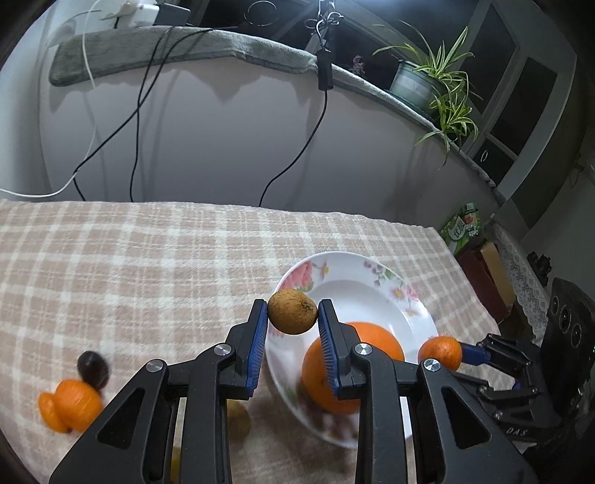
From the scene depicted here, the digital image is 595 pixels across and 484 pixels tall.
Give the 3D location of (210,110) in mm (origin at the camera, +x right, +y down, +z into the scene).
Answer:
(-127, -209, 289)

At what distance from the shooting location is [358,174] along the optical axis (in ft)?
1.543

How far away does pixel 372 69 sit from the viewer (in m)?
0.816

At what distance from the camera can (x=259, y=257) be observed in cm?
22.3

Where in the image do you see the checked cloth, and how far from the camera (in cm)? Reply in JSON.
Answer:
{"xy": [148, 260], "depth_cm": 17.1}

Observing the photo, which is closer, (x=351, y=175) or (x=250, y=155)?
(x=250, y=155)

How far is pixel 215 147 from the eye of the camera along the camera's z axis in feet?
1.120

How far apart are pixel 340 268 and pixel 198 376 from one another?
0.172 metres

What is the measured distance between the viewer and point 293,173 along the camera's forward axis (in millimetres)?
429

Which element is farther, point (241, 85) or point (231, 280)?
point (241, 85)

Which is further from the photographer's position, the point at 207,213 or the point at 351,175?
the point at 351,175

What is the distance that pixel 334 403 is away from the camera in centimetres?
10.7

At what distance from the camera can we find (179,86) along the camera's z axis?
0.788 feet

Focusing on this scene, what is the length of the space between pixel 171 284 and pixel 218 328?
53 millimetres

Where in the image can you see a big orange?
[376, 342]

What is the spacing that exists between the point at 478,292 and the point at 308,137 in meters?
0.757

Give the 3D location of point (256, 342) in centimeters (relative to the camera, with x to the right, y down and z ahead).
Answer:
(-1.5, 3.9, 8.7)

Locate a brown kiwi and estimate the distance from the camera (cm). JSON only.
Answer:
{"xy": [292, 312], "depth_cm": 11.4}

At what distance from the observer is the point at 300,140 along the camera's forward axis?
1.234ft

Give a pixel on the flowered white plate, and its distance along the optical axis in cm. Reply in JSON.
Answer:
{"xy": [376, 282], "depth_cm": 22.4}

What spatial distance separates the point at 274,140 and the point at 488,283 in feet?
2.625
